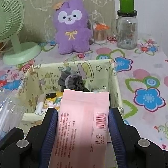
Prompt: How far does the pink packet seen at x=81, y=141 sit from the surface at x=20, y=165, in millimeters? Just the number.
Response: 53

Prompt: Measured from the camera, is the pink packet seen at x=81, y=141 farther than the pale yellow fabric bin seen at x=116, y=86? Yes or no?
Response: no

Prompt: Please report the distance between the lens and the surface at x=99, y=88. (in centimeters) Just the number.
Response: 39.3

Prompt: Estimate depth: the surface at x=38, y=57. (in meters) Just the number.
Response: 0.611

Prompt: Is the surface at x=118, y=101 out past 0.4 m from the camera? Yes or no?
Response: no

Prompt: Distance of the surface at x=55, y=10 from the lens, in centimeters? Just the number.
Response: 63.2

